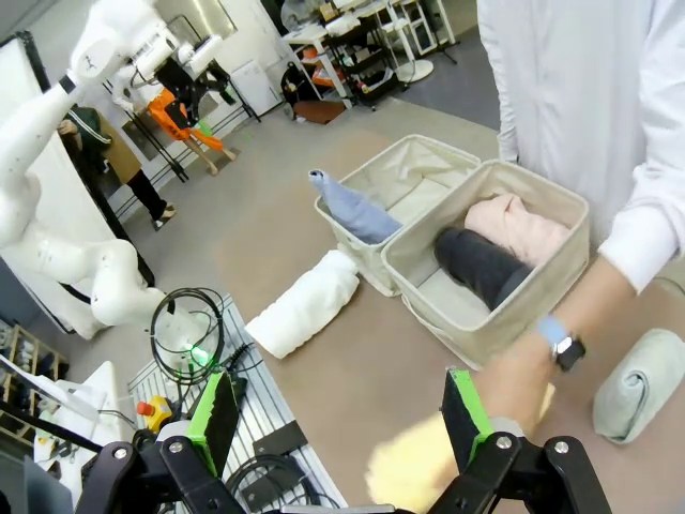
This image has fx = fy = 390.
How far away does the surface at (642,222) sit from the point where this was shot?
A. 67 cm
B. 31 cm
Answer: B
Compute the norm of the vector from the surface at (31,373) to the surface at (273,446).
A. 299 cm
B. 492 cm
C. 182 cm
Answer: A
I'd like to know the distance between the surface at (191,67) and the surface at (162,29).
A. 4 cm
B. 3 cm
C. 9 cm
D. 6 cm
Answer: C
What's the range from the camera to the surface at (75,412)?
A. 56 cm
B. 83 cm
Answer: B
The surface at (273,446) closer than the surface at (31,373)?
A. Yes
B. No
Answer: A
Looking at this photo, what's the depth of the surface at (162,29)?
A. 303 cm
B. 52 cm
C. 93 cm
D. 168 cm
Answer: B
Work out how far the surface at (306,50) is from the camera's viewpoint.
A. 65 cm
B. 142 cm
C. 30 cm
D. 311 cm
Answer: D
